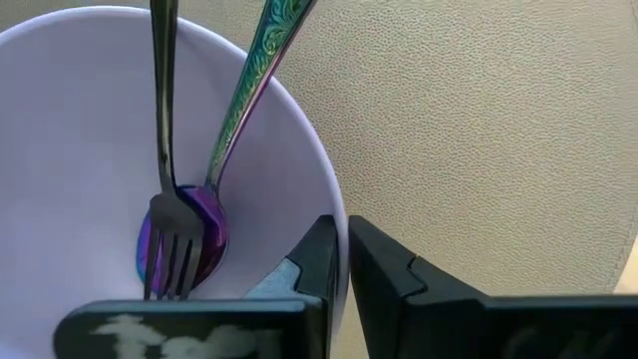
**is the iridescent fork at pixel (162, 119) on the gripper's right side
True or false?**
false

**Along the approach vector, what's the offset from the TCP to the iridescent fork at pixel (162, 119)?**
0.7 inches

